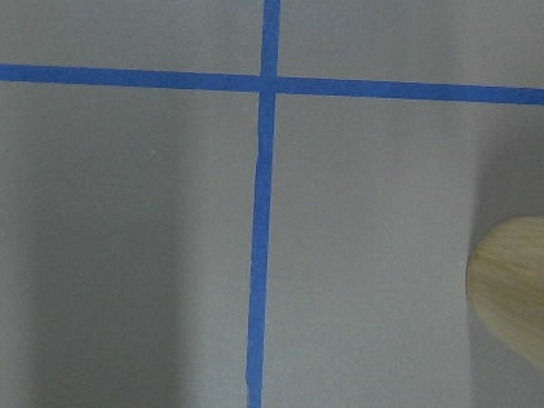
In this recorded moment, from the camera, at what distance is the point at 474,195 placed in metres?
0.358

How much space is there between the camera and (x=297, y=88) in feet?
1.169

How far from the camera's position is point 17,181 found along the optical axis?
14.08 inches

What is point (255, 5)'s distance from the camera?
35.5 cm

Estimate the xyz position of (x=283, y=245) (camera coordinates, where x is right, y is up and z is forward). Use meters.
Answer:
(0.007, -0.025, 0.359)

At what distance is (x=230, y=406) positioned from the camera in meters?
0.361

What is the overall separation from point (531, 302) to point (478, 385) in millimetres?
118

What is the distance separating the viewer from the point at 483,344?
36.0cm

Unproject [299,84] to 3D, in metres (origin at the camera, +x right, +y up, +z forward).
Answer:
(0.016, 0.071, 0.356)

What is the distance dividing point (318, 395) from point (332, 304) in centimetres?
5.6

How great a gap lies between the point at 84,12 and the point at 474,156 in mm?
248

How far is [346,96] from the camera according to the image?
357 mm

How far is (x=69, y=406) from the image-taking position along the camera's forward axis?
36.1cm

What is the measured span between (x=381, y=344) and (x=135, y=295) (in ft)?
0.496

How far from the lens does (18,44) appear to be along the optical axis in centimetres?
35.5

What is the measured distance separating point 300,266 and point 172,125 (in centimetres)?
11.4

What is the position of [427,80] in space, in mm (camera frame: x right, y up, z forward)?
(93, 74, 356)

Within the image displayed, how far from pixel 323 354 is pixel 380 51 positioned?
0.609 ft
